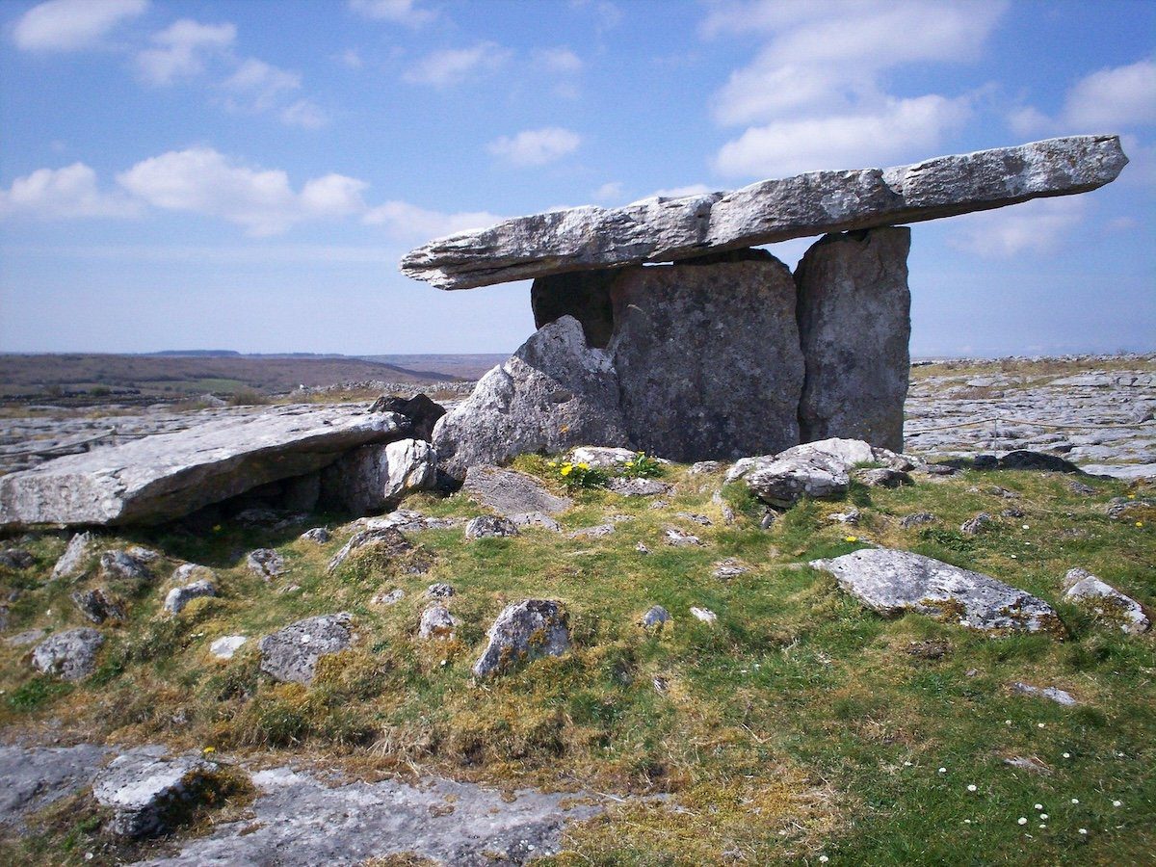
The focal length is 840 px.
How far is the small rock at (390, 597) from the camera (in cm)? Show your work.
Endpoints: (371, 603), (404, 593)
Actual span ≈ 38.5 cm
Span in the image = √((404 - 371)² + (603 - 593)²) = 34 px
Depth = focal length · actual span / span in the image = 840 · 38.5 / 34 = 951.2 cm
